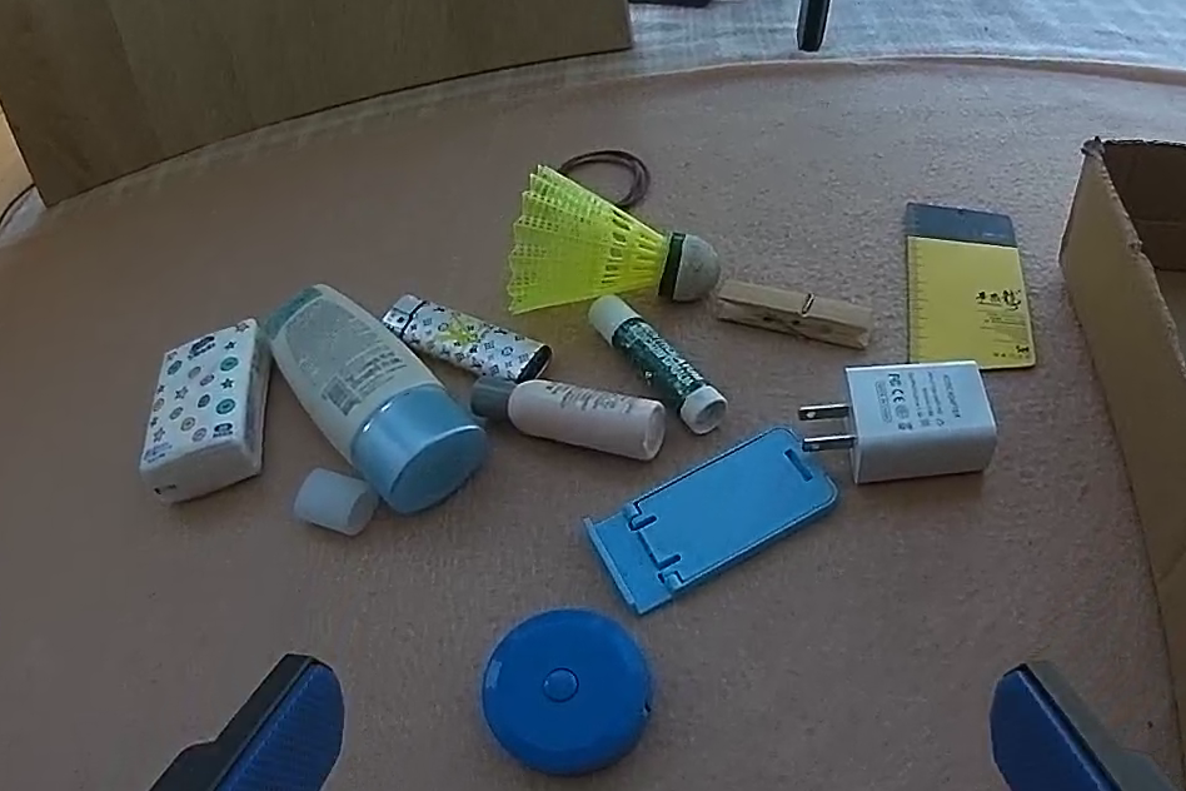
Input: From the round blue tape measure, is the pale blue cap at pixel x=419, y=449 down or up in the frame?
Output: up
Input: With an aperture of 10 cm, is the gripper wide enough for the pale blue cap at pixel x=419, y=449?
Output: yes
